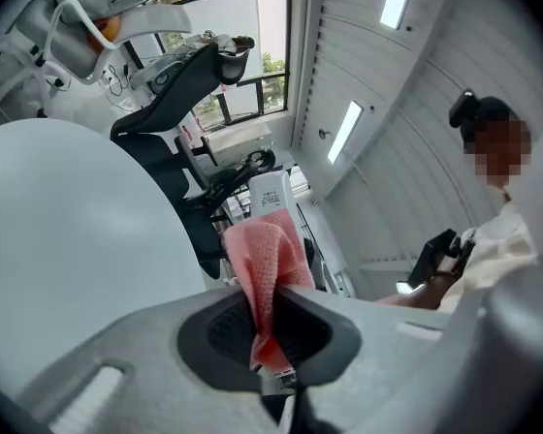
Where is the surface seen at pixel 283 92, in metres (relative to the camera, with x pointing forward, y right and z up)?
(2.826, 0.316, 2.950)

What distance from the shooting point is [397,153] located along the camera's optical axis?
1576 mm

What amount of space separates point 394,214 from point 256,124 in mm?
3389

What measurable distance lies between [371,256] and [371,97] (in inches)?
119.46

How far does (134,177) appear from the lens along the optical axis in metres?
0.224

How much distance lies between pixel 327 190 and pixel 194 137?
335.8 centimetres

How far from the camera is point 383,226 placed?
2.334 metres

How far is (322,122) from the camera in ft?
9.182

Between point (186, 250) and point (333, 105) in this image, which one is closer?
point (186, 250)

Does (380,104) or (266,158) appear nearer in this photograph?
(266,158)

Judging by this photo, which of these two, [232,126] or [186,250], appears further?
[232,126]

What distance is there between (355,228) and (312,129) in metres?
2.612

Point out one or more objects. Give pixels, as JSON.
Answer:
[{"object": "remote", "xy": [270, 197]}]

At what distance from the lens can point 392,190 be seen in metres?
1.907

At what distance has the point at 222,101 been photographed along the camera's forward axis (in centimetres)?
250.5

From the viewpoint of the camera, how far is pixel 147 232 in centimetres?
23.2

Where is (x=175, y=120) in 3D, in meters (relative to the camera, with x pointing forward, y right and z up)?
(0.687, -0.583, 0.588)

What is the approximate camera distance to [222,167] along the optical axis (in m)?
3.333
